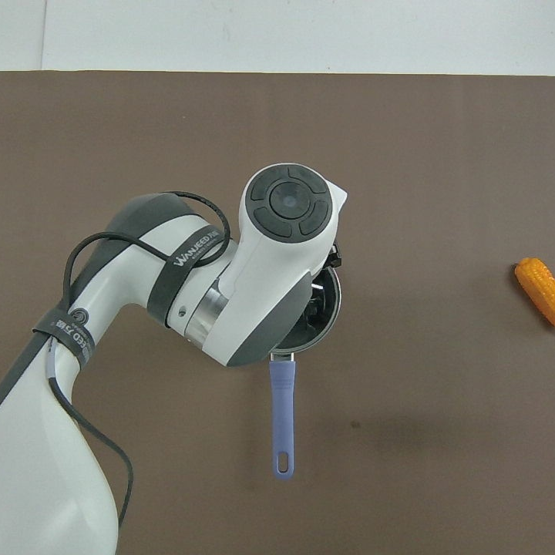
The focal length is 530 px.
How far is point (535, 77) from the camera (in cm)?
93.4
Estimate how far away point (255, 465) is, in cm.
84.2
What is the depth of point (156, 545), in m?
0.820
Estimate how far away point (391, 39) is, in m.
0.949
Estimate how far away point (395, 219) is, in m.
0.896
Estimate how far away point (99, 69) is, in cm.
92.7
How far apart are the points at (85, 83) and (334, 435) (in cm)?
73.5
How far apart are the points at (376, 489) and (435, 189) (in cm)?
50.5
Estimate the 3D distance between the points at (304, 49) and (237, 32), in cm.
12.4
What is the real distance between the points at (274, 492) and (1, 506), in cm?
56.2
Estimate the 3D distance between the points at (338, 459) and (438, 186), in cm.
48.5
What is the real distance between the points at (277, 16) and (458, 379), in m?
0.709
